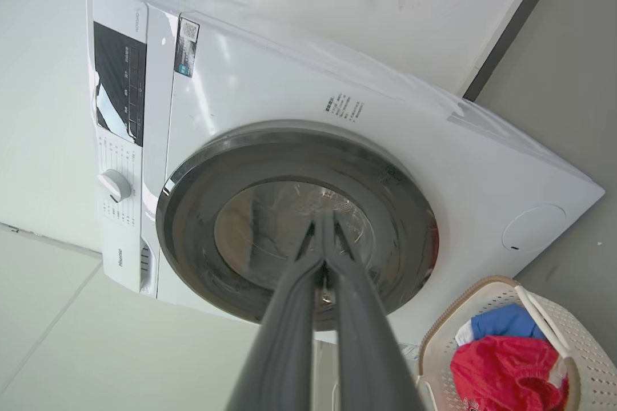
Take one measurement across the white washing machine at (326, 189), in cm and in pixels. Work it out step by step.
Physical size ≈ 80.9 cm
Edge pixels: (96, 127), (543, 249)
Apparent size = sqrt((543 - 96)^2 + (249 - 127)^2) = 463 px
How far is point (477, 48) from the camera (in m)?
0.855
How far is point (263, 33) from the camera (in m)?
0.380
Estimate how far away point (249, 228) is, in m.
0.548
